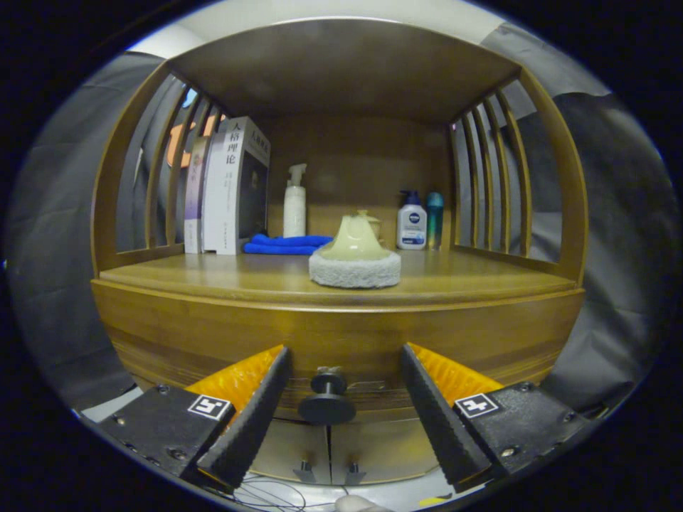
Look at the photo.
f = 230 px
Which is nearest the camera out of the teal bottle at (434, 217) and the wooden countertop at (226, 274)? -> wooden countertop
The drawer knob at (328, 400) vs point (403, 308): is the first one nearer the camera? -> yes
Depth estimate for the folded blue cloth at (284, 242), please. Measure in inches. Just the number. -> 13.8
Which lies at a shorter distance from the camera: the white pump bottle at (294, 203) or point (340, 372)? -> point (340, 372)
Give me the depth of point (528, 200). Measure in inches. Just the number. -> 9.0
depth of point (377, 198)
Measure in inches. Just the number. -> 19.0
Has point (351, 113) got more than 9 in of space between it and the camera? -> yes
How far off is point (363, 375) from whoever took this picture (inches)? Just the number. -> 5.6
